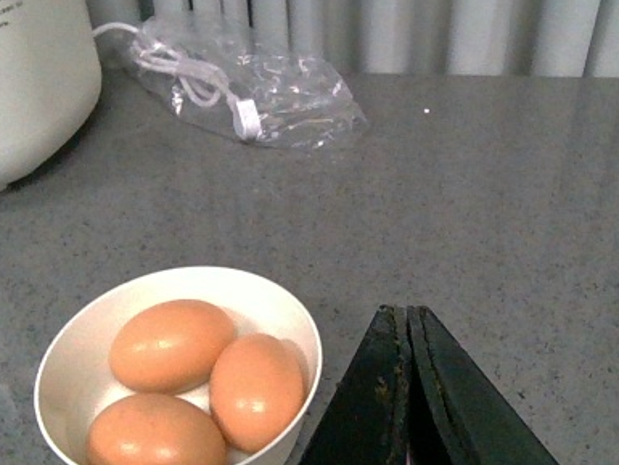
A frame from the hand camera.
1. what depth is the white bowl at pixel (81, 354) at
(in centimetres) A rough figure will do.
30 cm
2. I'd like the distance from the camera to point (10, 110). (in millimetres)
425 mm
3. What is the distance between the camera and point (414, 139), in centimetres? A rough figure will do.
53 cm
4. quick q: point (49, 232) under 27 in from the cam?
yes
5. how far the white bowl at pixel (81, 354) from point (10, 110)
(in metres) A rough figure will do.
0.21 m
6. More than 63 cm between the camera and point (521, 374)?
no
